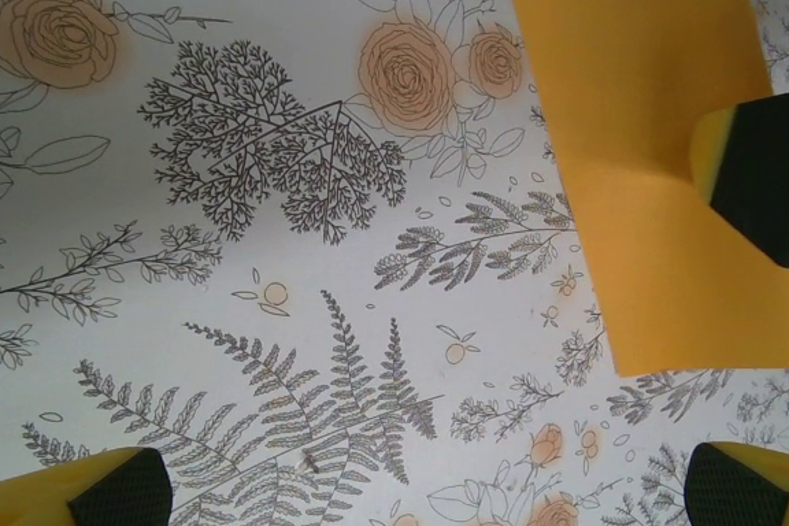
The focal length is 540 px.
Q1. In the eye-in-hand camera, how far vertically is the orange paper at 640,34 from the gripper's approach line, in cm?
A1. 6.6 centimeters up

Q2. Could you work out how far sideways the hand has to go to line up with the orange paper at 640,34, in cm?
A2. 8.8 centimeters right

Q3. Distance from the jaw tips to the orange paper at 640,34 along the approach axis, in cm?
A3. about 16.4 centimeters

